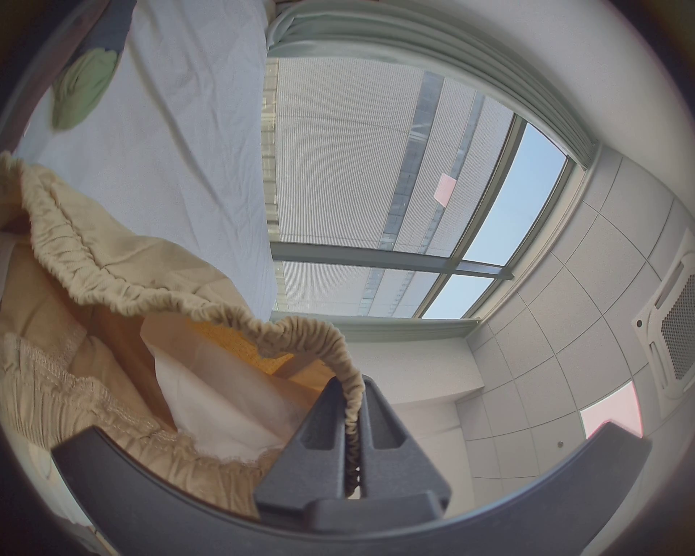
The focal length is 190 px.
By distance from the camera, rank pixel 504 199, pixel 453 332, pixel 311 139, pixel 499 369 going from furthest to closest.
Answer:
pixel 453 332 > pixel 499 369 > pixel 504 199 > pixel 311 139

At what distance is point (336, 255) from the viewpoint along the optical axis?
1.488 m

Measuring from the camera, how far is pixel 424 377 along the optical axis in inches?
79.60

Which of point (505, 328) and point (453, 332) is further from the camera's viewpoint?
point (453, 332)

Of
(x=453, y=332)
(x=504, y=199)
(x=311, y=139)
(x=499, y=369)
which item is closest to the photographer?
(x=311, y=139)

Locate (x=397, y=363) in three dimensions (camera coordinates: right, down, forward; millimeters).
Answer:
(620, 1029, 2099)

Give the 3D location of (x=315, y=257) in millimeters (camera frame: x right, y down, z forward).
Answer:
(-241, -160, 1447)

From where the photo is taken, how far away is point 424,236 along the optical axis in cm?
150.9

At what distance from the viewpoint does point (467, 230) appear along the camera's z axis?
1457 mm

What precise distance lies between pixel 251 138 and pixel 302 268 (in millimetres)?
1038

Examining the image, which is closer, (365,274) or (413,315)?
(365,274)

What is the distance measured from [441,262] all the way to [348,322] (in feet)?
3.624

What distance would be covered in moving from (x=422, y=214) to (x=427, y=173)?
12.83 inches

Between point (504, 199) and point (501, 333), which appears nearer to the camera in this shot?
point (504, 199)

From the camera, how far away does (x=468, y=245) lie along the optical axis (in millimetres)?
1520

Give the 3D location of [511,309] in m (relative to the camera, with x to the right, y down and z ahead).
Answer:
(1.975, 0.373, 1.769)

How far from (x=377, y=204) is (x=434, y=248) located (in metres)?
0.722

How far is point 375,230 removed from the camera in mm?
1440

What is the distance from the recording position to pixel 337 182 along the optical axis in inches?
45.27

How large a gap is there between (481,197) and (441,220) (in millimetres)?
401

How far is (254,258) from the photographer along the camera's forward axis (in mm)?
1002

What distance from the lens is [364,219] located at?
1.365 meters

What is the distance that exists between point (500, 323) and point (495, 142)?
2.028m
